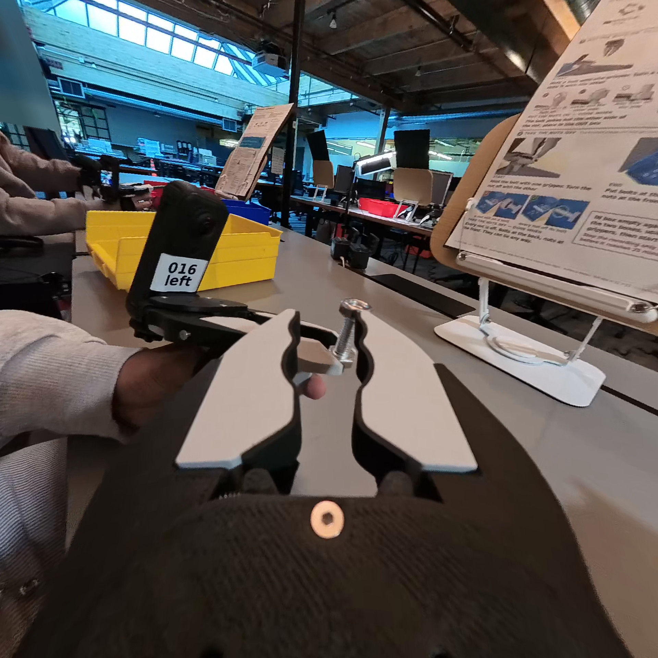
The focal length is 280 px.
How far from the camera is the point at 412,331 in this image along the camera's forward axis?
0.48 m

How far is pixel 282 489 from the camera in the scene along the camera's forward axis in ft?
0.69

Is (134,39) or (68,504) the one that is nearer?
(68,504)

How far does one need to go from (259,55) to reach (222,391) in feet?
22.87

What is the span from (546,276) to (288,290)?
0.42 m

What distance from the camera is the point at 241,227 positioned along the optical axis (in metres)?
0.66

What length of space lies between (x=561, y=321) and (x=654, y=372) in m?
2.83

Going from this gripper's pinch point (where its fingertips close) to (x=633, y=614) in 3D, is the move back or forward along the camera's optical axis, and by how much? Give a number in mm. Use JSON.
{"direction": "forward", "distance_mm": 27}

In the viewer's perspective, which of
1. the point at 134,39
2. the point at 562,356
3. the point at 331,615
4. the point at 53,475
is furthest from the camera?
the point at 134,39

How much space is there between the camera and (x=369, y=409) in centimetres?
7.7

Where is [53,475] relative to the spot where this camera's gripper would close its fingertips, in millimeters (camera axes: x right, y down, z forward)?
(-277, 154, 132)

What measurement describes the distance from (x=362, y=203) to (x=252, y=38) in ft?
16.25

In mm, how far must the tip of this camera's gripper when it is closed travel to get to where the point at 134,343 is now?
315

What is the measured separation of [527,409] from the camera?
1.105 feet

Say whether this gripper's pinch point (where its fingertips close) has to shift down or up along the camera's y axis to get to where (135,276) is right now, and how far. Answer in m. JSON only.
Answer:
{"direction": "up", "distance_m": 0.032}

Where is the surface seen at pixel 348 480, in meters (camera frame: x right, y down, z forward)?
(0.016, 0.123, 0.225)

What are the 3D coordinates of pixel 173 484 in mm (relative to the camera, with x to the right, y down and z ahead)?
(-33, 33, 59)

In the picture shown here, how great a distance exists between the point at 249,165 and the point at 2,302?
94.6 centimetres

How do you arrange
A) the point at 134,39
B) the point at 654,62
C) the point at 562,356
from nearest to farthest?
the point at 654,62, the point at 562,356, the point at 134,39

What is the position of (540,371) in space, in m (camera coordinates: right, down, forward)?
(0.316, 0.063, 0.412)

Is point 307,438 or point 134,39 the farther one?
point 134,39

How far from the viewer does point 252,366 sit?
0.09 m

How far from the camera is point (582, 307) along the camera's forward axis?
0.32 metres

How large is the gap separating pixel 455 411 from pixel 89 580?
8.3 centimetres

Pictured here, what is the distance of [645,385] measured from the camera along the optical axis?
426 millimetres

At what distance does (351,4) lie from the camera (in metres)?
4.34

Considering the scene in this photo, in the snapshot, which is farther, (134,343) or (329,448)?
(134,343)
